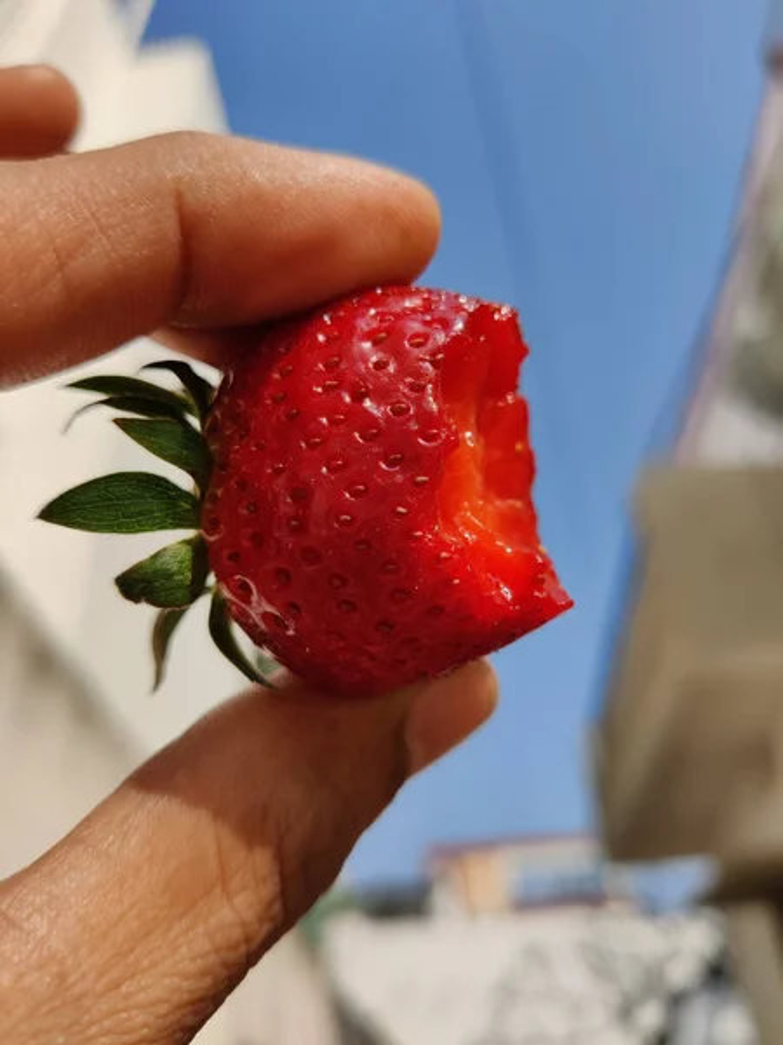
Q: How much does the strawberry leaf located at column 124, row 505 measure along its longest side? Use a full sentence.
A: The longest visible dimension of the strawberry leaf located at column 124, row 505 is 1.2 centimeters.
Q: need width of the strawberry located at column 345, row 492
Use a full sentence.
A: The physical width of the strawberry located at column 345, row 492 comes out to 3.1 centimeters.
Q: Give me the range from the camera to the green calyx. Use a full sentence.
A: Measured from the camera, the green calyx is 13.2 centimeters away.
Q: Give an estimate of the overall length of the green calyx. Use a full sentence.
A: The real-world length of the green calyx comes to approximately 2.6 centimeters.
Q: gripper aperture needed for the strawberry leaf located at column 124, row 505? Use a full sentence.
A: The width across the strawberry leaf located at column 124, row 505 works out to 0.5 centimeters.
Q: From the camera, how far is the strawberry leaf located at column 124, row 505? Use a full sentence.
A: The strawberry leaf located at column 124, row 505 is at a depth of 12.9 centimeters.
